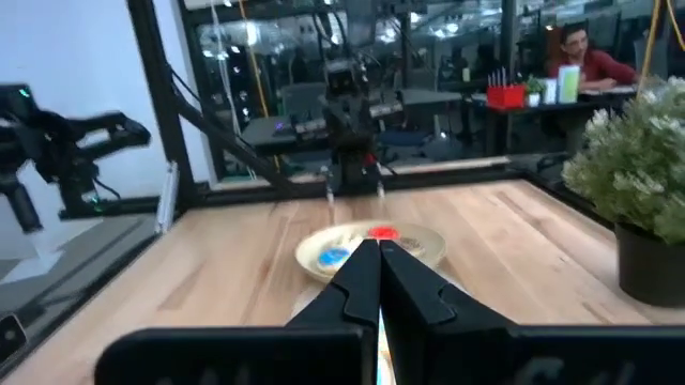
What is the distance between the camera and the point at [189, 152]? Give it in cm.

About 73.9 cm.

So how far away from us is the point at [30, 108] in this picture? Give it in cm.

About 59.7 cm.

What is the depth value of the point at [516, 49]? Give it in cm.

About 291.4 cm.

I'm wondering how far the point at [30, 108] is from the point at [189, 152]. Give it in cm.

About 26.3 cm.

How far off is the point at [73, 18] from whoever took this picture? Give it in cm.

About 210.8 cm.

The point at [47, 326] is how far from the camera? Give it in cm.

About 39.4 cm.

